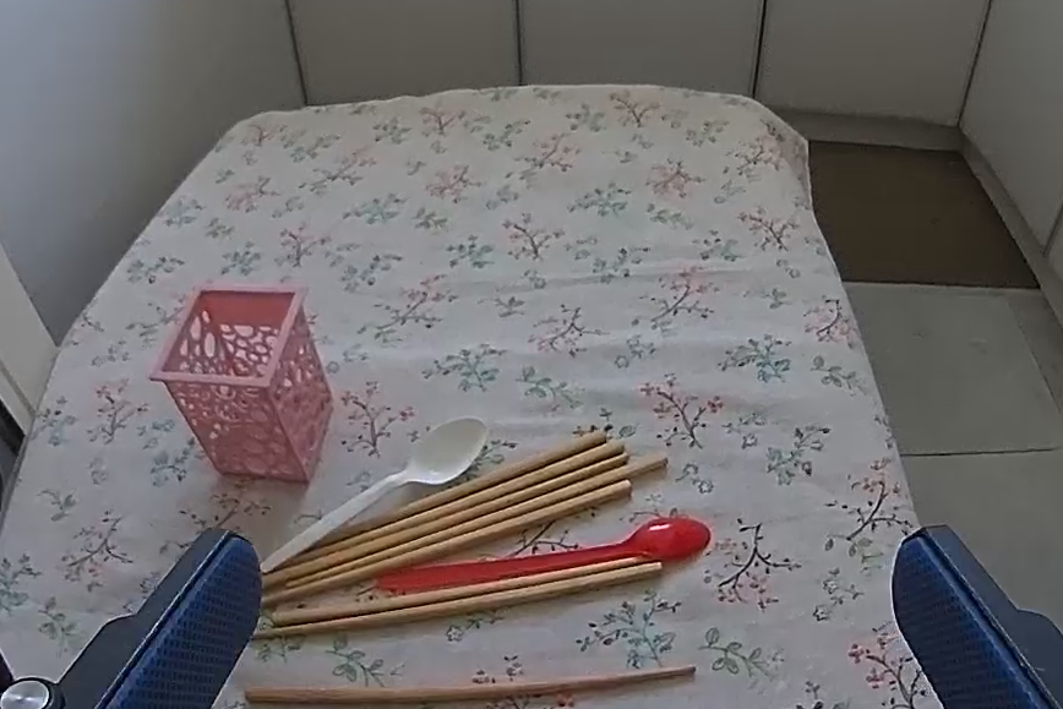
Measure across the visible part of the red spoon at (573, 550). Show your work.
Actual size ~ 19.1 cm
Opposite edges: (382, 574), (710, 533)
Size in pixels = sqrt((710 - 382)**2 + (574 - 533)**2) = 331 px
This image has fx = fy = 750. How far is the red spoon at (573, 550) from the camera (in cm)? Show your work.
Distance from the camera = focal length * actual size / size in pixels = 750 * 19.1 / 331 = 43.3 cm
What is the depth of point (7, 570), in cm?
36.9
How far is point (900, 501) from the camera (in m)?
0.435
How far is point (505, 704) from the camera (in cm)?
35.1
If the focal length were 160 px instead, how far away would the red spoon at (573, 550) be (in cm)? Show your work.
Distance from the camera = focal length * actual size / size in pixels = 160 * 19.1 / 331 = 9.2 cm
